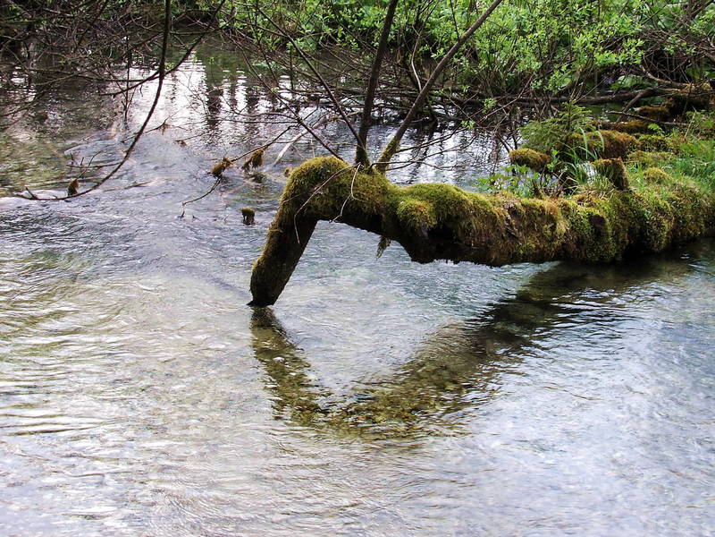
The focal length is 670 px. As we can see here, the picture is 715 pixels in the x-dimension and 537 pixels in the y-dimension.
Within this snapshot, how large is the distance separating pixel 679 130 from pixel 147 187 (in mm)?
7406

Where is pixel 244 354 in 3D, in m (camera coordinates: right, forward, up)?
(-0.86, 5.12, -0.66)

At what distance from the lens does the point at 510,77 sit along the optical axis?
10.8 metres

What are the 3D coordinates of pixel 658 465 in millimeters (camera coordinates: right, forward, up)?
(1769, 3963, -1159)

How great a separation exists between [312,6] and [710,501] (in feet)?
25.9

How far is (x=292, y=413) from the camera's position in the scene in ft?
14.6

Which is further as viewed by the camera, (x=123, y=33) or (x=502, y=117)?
(x=502, y=117)

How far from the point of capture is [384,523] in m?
3.51

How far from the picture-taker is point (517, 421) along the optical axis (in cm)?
441

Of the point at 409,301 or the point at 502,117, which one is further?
the point at 502,117

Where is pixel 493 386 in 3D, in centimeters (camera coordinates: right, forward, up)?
(98, 484, -84)

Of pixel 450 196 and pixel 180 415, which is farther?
pixel 450 196

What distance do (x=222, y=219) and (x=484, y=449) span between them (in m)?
4.81

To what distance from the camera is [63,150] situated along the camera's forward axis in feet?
32.4

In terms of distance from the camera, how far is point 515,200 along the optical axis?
601cm

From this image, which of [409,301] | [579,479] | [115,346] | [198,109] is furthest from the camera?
[198,109]

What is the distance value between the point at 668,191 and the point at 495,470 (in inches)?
187

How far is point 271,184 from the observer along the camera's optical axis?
9.18 metres

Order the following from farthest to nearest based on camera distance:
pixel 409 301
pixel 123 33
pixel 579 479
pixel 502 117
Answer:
pixel 502 117 > pixel 123 33 > pixel 409 301 > pixel 579 479

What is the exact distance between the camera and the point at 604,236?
21.7 ft

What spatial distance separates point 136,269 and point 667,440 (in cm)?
480

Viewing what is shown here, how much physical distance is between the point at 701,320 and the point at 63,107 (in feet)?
36.1

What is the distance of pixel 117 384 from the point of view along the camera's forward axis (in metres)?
4.58
